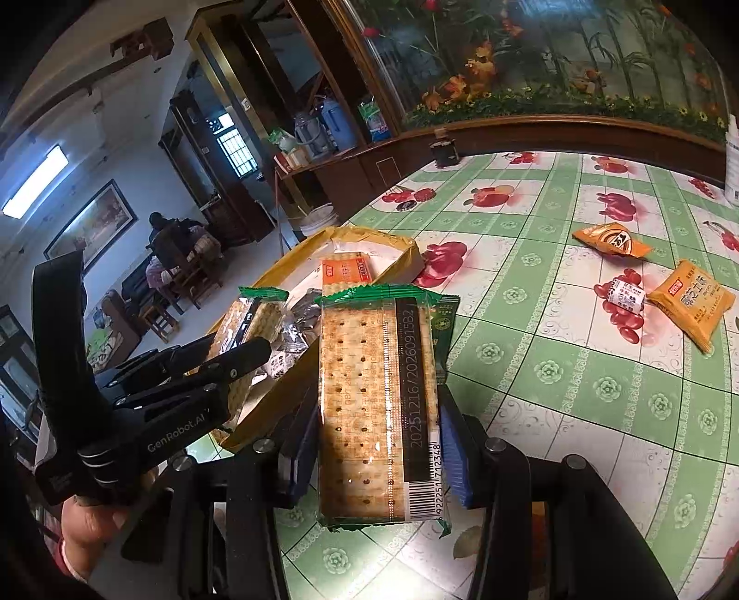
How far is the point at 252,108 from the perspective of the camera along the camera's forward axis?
4.968ft

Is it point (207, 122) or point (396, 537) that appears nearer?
point (396, 537)

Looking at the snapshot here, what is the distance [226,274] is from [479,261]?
351.7 cm

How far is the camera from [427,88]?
1037 mm

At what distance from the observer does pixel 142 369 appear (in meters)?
0.144

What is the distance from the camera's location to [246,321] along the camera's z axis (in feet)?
0.596

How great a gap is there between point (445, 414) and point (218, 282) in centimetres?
348.8

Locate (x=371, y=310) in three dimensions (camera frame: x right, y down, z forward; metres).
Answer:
(-0.003, -0.003, 0.125)

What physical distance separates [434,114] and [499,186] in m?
1.052

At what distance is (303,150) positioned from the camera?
5.488ft

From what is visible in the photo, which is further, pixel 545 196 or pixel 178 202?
pixel 178 202

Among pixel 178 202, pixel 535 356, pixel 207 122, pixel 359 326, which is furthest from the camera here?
pixel 178 202

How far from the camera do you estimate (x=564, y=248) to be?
0.835 ft

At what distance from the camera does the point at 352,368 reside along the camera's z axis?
0.367ft

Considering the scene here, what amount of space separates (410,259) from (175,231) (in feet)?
10.417

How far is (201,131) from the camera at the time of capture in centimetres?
252.4

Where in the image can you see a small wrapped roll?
(626,296)

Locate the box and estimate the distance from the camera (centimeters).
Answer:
[370,243], 37.0 centimeters

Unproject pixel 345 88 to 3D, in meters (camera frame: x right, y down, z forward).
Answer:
(-0.179, -1.287, 1.204)
